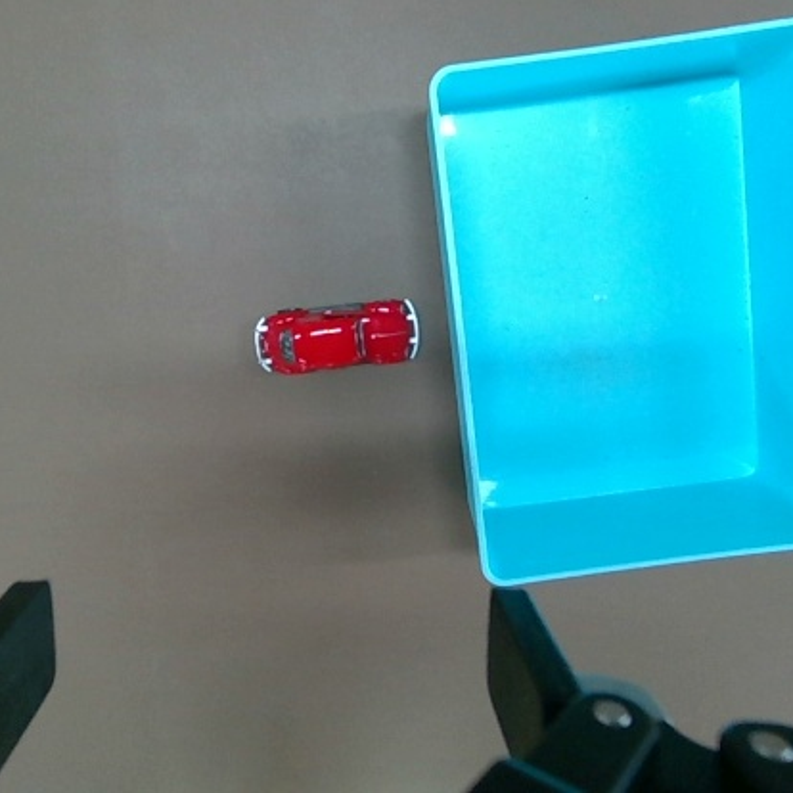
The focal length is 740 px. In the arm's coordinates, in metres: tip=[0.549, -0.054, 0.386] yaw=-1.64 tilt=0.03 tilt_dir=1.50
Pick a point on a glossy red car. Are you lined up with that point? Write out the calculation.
Glossy red car: at (297, 341)
Spot straight below the gripper: (319, 365)
Gap right in the image ≈ -0.014 m
Gap up in the image ≈ 0.017 m
Image right, in the arm's axes = (cos(yaw), sin(yaw)) = (cos(-1.64), sin(-1.64)) = (-0.069, -0.998)
Image up, in the arm's axes = (-sin(yaw), cos(yaw)) = (0.998, -0.069)
Move = gap right × image right + gap up × image up = -0.014 × (-0.069, -0.998) + 0.017 × (0.998, -0.069) = (0.018, 0.013) m
New position = tip + move = (0.549, -0.054) + (0.018, 0.013) = (0.567, -0.041) m
Distance to move = √(0.018² + 0.013²) = 0.022 m
Lined up (within 0.02 m)? 0.022 ≥ 0.02, so no
